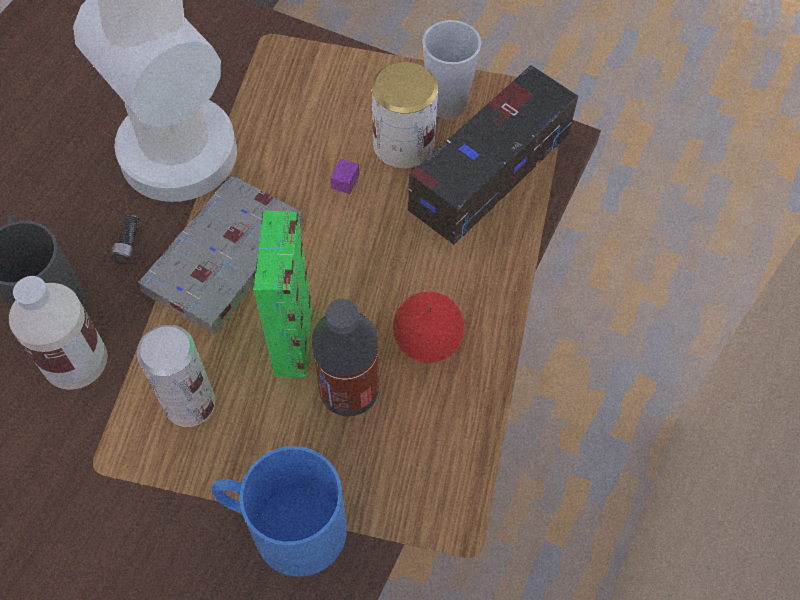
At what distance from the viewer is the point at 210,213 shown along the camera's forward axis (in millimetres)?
1118

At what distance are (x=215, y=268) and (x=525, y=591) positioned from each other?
0.836 metres

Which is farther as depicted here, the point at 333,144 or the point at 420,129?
the point at 333,144

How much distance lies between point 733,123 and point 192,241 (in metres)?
1.388

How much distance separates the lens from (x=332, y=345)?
911 millimetres

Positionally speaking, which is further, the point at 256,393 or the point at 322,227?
the point at 322,227

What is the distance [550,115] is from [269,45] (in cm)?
38.8

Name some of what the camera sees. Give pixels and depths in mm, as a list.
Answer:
- bolt (125, 241): 1107 mm
- bottle (57, 333): 947 mm

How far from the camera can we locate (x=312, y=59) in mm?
1262

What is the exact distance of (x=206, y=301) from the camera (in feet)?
3.487

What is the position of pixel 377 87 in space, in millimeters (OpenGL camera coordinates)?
(-25, 236, -1097)

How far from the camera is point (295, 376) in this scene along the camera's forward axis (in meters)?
1.044

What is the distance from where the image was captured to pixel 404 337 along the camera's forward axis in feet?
3.320

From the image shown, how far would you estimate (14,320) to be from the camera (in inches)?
37.29

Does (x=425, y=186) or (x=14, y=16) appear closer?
(x=425, y=186)

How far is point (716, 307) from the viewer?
1.866 m

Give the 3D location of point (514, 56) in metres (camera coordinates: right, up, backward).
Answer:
(0.251, 0.534, -2.166)

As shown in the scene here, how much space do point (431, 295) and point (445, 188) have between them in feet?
0.428
